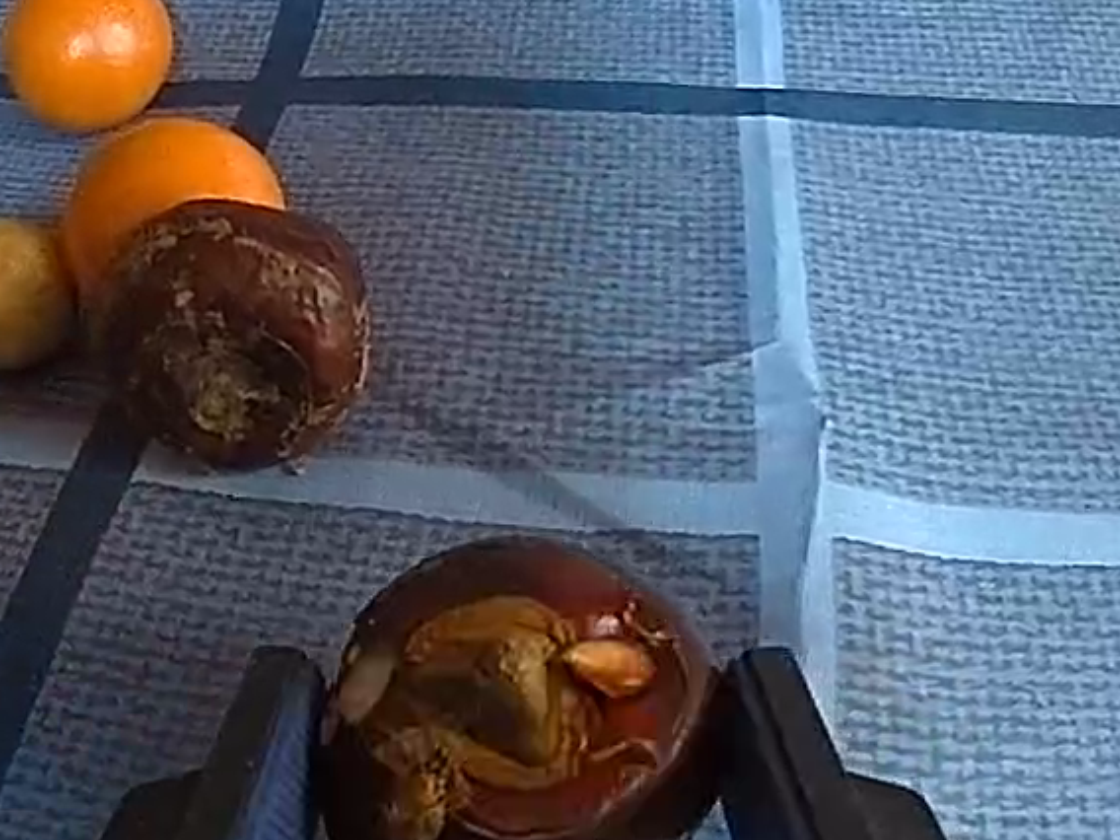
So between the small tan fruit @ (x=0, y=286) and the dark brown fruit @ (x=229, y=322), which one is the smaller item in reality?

small tan fruit

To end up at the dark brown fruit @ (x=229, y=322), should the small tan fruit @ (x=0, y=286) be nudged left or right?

right

